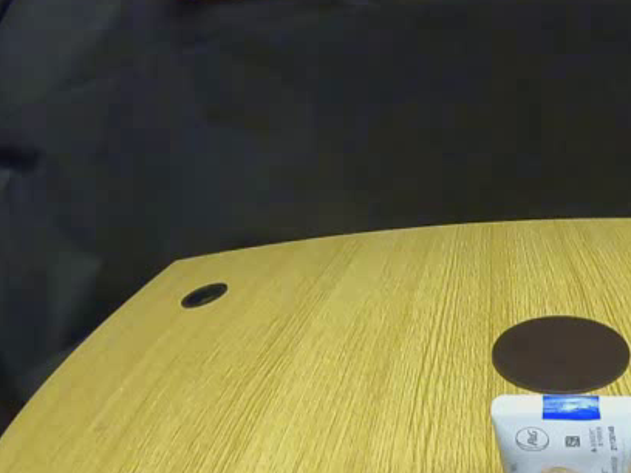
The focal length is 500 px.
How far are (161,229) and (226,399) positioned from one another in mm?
549

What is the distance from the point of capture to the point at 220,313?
0.597 m

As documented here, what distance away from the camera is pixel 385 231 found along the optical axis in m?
0.747

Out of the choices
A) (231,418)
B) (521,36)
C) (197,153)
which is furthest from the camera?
(197,153)

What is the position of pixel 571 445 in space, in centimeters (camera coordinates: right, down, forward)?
(7.0, 6.7, 11.2)

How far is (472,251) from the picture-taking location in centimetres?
59.1

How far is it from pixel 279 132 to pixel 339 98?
0.106 m

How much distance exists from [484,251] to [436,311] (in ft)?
0.539

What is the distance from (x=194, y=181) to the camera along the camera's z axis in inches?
32.24

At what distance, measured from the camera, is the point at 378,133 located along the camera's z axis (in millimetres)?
691

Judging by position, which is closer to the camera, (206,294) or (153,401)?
(153,401)

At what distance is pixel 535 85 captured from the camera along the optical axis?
0.592 metres

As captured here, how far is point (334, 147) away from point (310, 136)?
1.70 inches

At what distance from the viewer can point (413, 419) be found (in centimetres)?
31.1

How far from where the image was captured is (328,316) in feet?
1.657

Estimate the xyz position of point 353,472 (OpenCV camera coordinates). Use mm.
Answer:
(14, 164, 279)

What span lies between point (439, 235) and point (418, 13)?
0.358 metres

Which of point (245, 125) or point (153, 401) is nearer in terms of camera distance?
point (153, 401)

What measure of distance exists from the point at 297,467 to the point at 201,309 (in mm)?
358

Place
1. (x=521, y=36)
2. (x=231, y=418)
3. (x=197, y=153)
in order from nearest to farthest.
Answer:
(x=231, y=418) < (x=521, y=36) < (x=197, y=153)

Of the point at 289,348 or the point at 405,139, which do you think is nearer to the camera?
the point at 289,348

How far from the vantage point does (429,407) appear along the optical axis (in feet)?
1.046

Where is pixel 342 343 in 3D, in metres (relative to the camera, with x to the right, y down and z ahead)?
(0.024, 0.110, 0.443)
